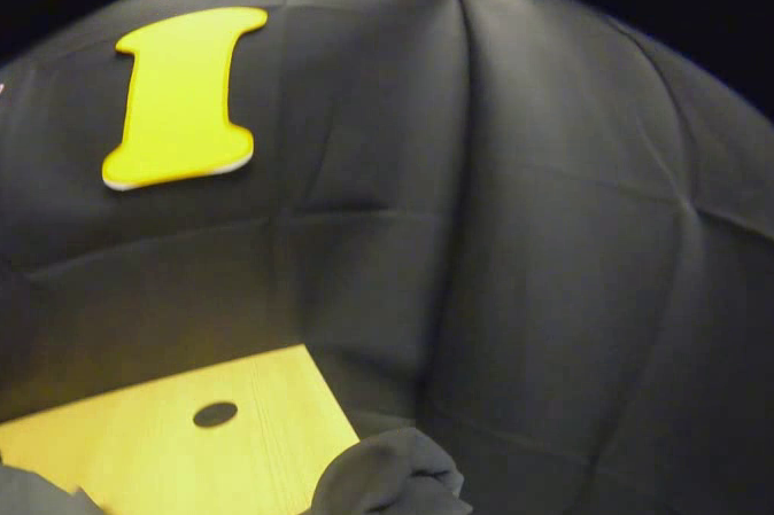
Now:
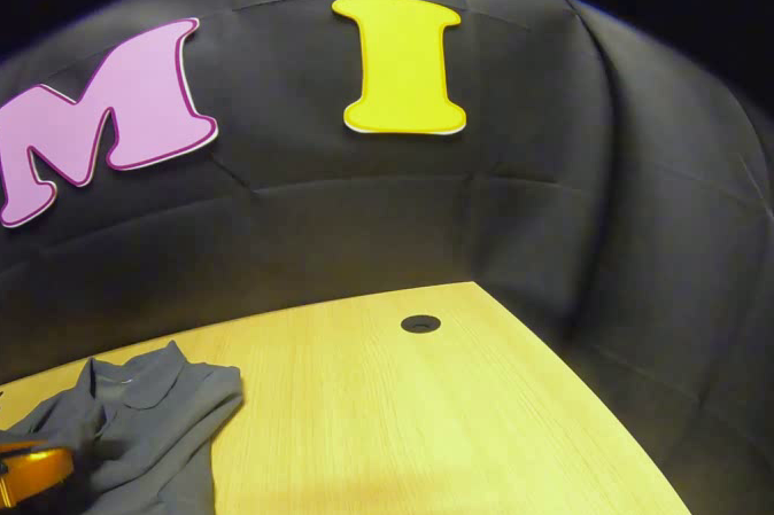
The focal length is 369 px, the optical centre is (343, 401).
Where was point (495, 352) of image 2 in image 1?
[282, 451]
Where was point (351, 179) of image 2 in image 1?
[124, 246]
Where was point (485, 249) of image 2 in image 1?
[309, 304]
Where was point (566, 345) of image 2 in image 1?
[417, 414]
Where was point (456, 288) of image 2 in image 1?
[276, 357]
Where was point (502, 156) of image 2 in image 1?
[311, 186]
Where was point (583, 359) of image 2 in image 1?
[436, 430]
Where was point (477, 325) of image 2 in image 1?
[278, 410]
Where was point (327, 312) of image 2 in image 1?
[127, 400]
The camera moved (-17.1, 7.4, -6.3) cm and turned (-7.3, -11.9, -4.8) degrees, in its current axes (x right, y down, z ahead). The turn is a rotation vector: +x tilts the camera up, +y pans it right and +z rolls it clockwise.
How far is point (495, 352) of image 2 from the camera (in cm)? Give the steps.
Same point in image 1: (282, 451)
Lens distortion: too large to triangulate
Estimated depth ≈ 41.6 cm
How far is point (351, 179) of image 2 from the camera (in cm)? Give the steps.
Same point in image 1: (124, 246)
Lens distortion: too large to triangulate
Estimated depth ≈ 41.0 cm
